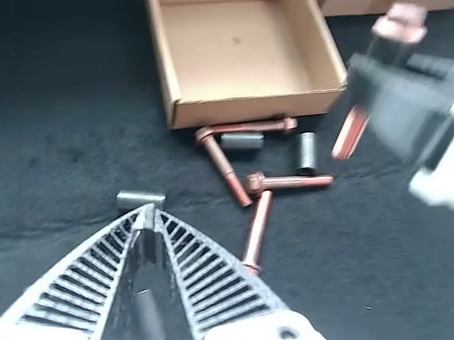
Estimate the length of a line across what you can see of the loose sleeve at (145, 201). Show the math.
True size ~ 3.4 cm
Edge pixels: (116, 200), (163, 203)
Size in the image = sqrt((163 - 116)**2 + (203 - 200)**2) = 47 px
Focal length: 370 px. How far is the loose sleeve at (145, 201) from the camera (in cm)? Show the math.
Distance = focal length * true size / size in the image = 370 * 3.4 / 47 = 26.8 cm
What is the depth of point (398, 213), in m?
0.298
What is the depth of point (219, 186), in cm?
28.6
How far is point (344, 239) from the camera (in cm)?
28.2
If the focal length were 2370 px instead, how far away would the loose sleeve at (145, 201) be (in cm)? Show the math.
Distance = focal length * true size / size in the image = 2370 * 3.4 / 47 = 171.4 cm
